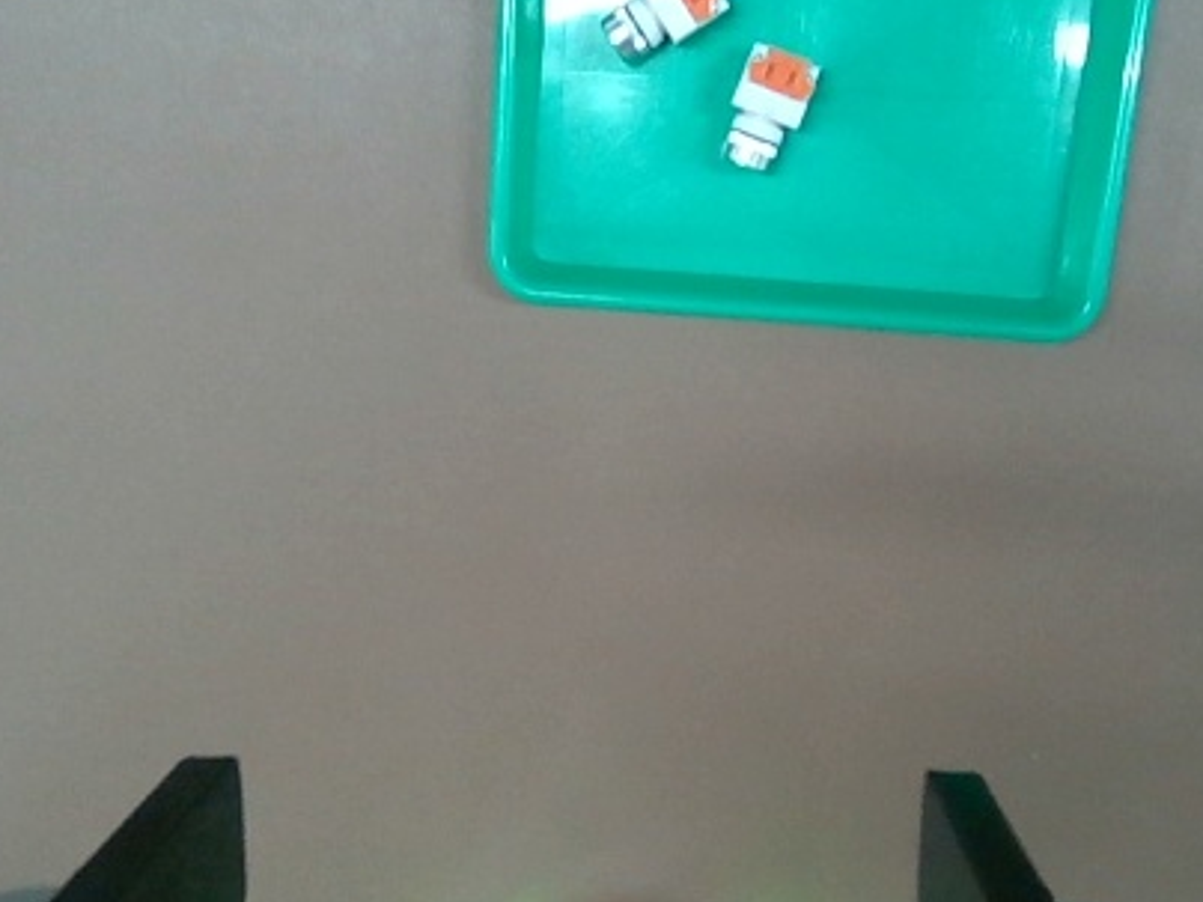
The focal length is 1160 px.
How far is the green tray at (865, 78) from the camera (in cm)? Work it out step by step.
Actual size ≈ 33.6 cm
Edges: (501, 51), (1134, 99)
Apparent size = √((1134 - 501)² + (99 - 51)²) = 635 px
Distance = focal length · actual size / apparent size = 1160 · 33.6 / 635 = 61.4 cm
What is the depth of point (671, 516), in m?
0.691
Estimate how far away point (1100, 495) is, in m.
0.682
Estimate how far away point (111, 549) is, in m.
0.705
